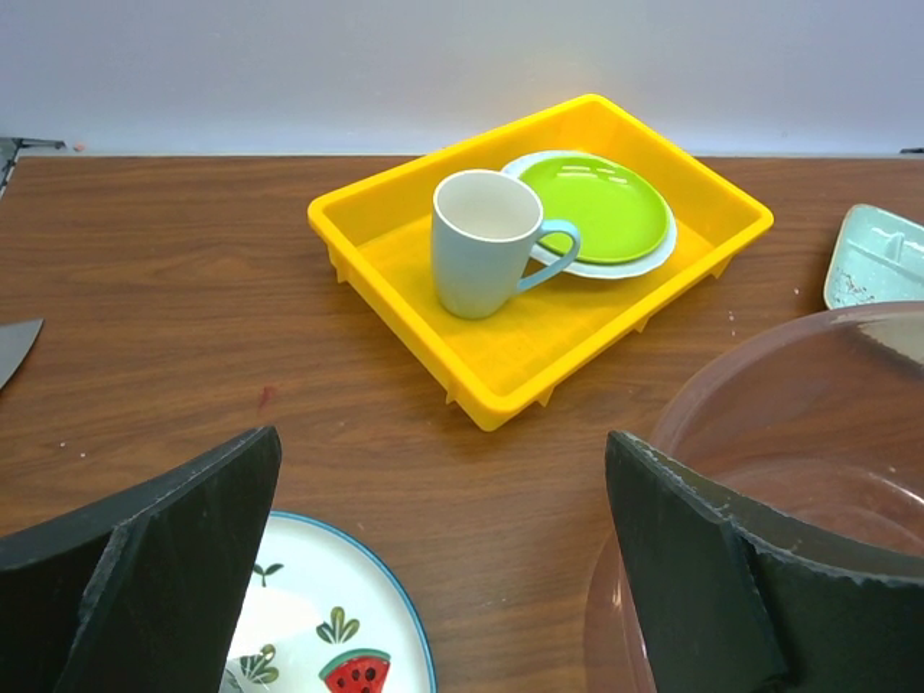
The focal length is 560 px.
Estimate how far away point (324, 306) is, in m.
0.480
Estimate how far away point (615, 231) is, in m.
0.527
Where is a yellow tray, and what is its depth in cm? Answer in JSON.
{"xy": [498, 364], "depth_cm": 46.5}
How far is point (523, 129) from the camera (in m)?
0.571
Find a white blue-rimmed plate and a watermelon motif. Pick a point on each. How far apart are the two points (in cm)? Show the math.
White blue-rimmed plate: pixel (338, 624), depth ≈ 29.9 cm
Watermelon motif: pixel (361, 670), depth ≈ 28.8 cm
Gap in the image plane ≈ 2.4 cm
Depth gap = 29.9 - 28.8 = 1.1 cm
Distance = sqrt(gap in the image plane^2 + depth gap^2) = sqrt(2.4^2 + 1.1^2) = 2.6 cm
